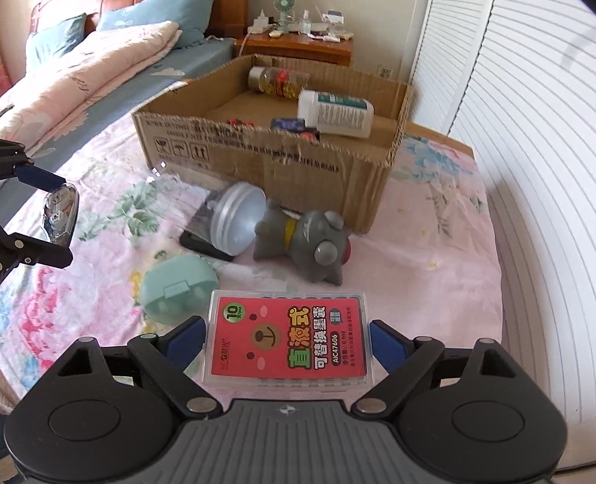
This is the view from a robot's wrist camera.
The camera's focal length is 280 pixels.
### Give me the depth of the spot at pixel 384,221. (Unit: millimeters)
266

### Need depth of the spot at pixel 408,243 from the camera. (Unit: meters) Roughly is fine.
0.25

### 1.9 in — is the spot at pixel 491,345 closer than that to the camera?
No

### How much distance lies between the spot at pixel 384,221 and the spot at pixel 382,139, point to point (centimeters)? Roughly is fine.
12

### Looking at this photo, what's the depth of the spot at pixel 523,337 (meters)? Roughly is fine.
0.30

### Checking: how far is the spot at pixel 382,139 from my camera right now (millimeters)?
323

